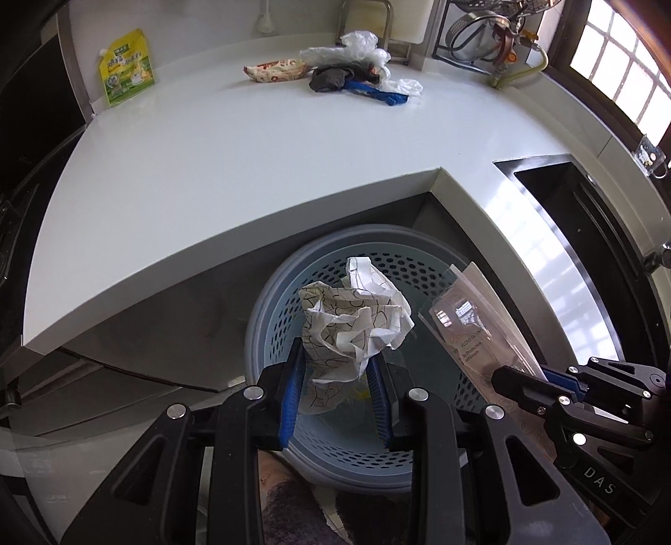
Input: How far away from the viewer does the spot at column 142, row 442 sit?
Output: Close to 4.7 centimeters.
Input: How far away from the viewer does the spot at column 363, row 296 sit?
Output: Close to 9.5 centimeters.
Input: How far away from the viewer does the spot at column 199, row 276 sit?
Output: Close to 21.6 centimeters.
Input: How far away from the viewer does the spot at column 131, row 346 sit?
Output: Close to 24.9 centimeters.
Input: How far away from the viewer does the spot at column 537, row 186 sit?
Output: Close to 27.4 centimeters.
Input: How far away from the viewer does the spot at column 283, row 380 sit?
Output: Close to 8.6 centimeters.
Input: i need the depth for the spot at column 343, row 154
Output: It's about 21.9 centimeters away.
